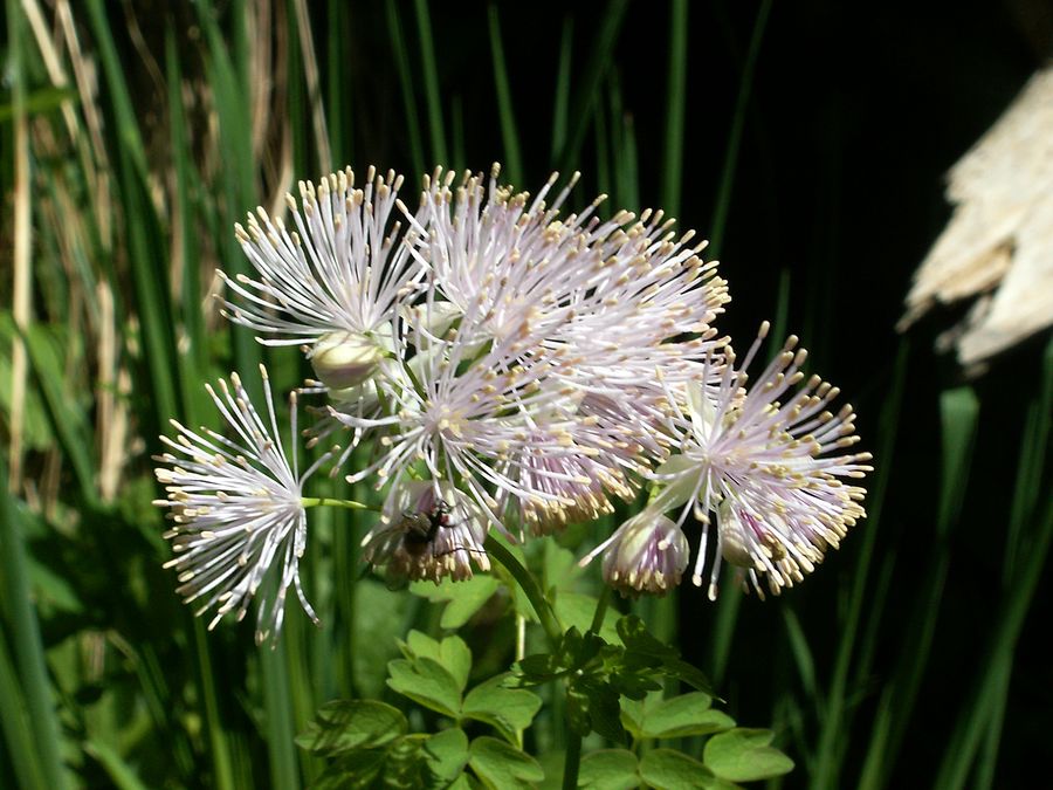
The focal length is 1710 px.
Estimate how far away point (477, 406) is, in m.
0.129
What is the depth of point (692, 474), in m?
0.134
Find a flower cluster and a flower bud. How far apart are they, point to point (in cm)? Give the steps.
Flower cluster: at (515, 393), depth ≈ 12.8 cm
Flower bud: at (646, 555), depth ≈ 13.2 cm
Offset across the image ≈ 1.6 cm
Depth offset = 13.2 - 12.8 = 0.4 cm
Straight-line distance = √(offset across the image² + depth offset²) = √(1.6² + 0.4²) = 1.6 cm
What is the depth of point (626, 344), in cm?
13.3
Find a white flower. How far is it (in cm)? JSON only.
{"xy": [236, 510], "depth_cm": 13.5}
